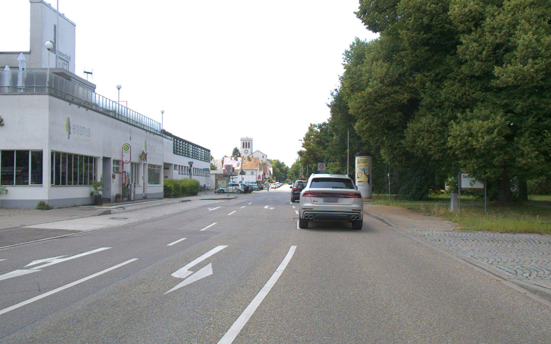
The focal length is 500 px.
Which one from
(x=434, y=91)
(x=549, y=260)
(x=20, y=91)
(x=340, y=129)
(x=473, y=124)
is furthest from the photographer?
(x=340, y=129)

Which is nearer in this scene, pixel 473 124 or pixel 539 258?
pixel 539 258

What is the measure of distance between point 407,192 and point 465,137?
2090cm

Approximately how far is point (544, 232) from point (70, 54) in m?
50.8

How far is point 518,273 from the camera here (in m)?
8.05

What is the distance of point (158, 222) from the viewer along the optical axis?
63.7ft

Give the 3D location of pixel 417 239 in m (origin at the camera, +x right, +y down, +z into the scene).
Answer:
(3.74, 1.69, 13.14)

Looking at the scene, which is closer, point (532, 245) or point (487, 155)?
point (532, 245)

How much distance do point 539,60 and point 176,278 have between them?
1573 cm

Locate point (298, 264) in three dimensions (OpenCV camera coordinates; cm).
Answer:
(41, 152, 860)

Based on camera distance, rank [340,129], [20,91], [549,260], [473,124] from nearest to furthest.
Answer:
[549,260] < [473,124] < [20,91] < [340,129]

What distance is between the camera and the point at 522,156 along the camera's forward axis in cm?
1887

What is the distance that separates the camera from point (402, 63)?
23440 millimetres

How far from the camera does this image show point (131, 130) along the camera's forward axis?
112 feet

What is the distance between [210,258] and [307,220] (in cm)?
608

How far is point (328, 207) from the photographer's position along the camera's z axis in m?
14.3

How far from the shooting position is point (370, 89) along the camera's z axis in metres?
22.3

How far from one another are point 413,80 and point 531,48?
590cm

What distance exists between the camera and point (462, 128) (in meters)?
19.5

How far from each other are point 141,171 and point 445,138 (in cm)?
2283

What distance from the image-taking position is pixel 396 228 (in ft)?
52.8

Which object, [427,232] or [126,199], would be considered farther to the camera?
[126,199]

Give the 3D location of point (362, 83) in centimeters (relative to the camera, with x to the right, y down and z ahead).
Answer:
(417, -404, 2371)
